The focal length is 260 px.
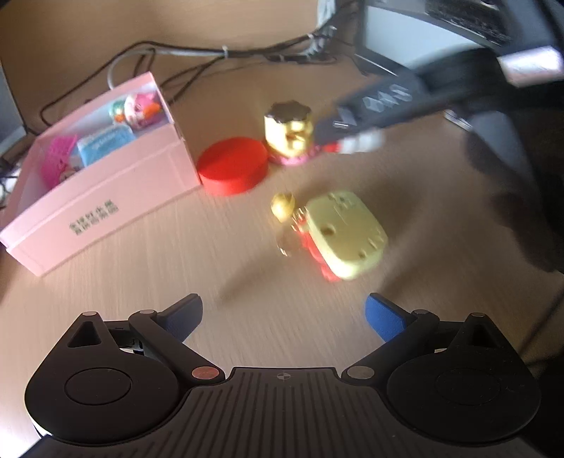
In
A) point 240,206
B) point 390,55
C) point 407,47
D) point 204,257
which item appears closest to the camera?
point 204,257

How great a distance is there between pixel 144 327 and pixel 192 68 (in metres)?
0.425

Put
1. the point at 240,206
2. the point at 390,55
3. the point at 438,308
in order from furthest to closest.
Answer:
the point at 390,55 > the point at 240,206 > the point at 438,308

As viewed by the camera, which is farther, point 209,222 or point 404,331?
point 209,222

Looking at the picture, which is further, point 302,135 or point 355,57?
point 355,57

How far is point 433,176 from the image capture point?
0.688ft

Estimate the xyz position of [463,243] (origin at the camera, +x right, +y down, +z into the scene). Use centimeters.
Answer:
(13.7, 0.9, 16.7)

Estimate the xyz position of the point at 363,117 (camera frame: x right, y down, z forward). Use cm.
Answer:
(3.2, -4.6, 9.5)

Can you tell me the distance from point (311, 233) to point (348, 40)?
1.444 ft

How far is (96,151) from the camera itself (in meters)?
0.198

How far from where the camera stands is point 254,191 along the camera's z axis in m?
0.208

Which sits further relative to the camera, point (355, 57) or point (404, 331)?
point (355, 57)

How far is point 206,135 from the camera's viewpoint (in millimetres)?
265

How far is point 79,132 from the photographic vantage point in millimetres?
248

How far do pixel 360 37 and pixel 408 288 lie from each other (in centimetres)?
40.7

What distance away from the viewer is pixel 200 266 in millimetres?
171

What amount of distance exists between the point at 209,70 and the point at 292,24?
167 millimetres

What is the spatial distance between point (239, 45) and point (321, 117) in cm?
23.5

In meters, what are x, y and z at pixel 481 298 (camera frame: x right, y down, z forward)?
(0.138, 0.046, 0.141)

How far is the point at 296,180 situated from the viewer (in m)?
0.212

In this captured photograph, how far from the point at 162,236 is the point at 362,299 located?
0.150 meters

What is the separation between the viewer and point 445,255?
0.163m

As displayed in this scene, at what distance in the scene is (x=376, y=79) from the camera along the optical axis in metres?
0.341
